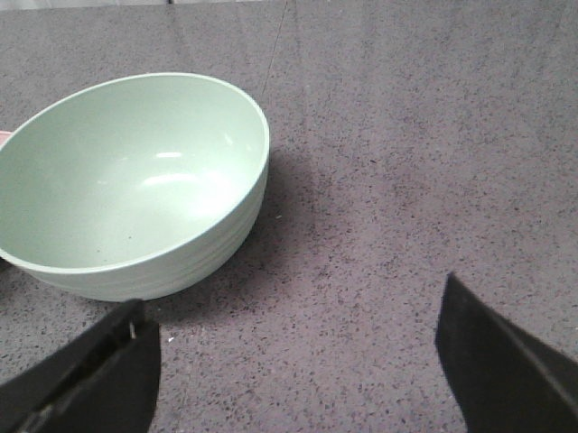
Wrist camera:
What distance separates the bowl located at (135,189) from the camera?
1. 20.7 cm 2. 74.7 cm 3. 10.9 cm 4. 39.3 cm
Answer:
4
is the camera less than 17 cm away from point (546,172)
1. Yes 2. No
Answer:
2
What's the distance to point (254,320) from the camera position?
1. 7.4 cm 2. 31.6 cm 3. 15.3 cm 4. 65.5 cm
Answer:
2
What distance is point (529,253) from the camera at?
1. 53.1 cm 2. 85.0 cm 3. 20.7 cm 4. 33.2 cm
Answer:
4
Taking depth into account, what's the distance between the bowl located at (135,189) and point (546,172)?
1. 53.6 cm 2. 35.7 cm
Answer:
2
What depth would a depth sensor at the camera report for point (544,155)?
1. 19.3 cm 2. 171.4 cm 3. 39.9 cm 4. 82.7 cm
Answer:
3
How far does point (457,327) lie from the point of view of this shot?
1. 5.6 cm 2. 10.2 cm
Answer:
2
